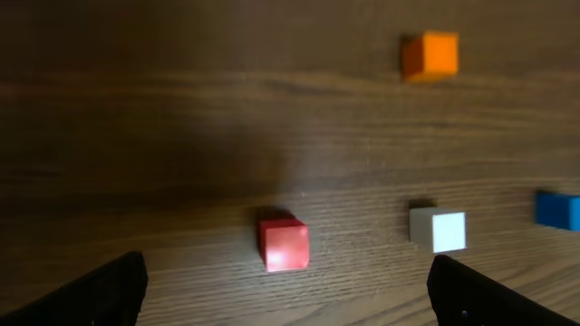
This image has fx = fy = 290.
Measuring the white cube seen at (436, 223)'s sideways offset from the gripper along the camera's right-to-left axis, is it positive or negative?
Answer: negative
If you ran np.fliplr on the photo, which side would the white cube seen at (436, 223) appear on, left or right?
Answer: left
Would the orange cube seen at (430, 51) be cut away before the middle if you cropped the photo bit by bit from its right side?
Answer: yes
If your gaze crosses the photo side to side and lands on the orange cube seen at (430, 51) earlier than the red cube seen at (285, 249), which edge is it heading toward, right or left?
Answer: left
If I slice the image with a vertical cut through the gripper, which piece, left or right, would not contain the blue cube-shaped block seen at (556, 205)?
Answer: left
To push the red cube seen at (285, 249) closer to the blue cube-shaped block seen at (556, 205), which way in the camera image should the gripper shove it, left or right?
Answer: right
